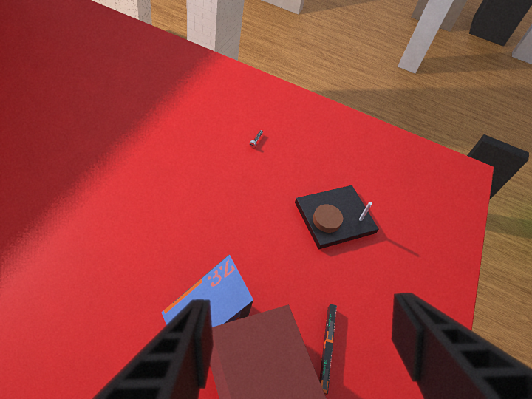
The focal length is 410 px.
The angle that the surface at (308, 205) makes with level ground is 0°.
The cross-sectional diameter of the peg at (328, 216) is 4 cm.
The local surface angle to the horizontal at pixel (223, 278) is 45°.
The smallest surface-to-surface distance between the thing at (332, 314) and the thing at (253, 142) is 27 cm.
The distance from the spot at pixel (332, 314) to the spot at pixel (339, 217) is 13 cm.
